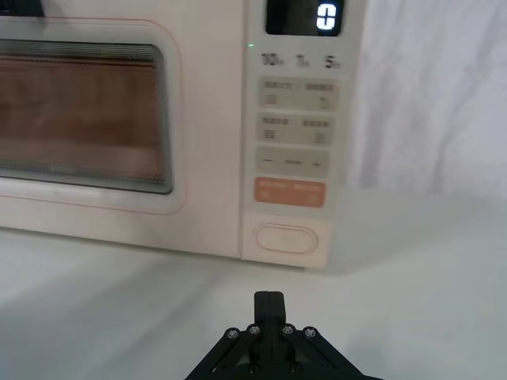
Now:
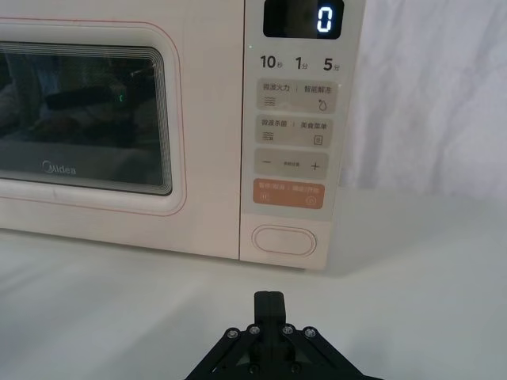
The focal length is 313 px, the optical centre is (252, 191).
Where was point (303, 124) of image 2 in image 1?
[305, 122]
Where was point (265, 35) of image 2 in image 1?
[266, 32]
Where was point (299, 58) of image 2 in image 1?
[301, 56]
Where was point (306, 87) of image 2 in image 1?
[308, 85]
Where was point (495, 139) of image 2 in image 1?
[496, 138]
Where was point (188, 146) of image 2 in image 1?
[188, 145]
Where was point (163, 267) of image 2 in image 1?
[164, 266]
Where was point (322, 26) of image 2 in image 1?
[324, 23]
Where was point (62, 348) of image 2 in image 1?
[63, 347]
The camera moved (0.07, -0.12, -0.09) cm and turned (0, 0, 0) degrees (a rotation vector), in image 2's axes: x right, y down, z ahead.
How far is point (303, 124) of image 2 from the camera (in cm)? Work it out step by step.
In image 1: (305, 122)
Lens distortion: small
Corrected for the turn = (305, 122) rotated by (0, 0, 0) degrees = (305, 122)
Shift in x = 305 - 303 = 2 px, too small to triangulate
Depth by eye ≈ 23.5 cm
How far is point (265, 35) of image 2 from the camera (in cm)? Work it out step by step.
In image 1: (266, 32)
Lens distortion: small
Corrected for the turn = (266, 32) rotated by (0, 0, 0) degrees = (266, 32)
Shift in y = 32 - 35 = -3 px, too small to triangulate
Depth by eye ≈ 21.5 cm
